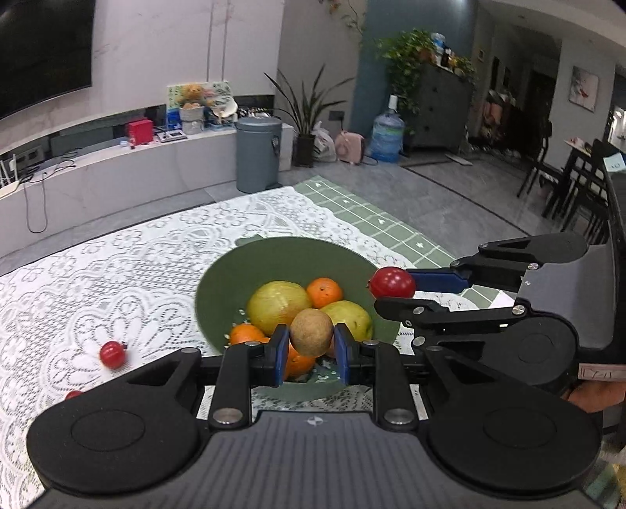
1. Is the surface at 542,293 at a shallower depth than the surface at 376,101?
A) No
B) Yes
B
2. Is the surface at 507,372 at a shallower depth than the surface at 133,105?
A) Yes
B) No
A
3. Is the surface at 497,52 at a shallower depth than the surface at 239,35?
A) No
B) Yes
A
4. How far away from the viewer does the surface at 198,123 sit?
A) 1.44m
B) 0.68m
A
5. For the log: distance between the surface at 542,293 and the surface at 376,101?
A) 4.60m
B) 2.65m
B
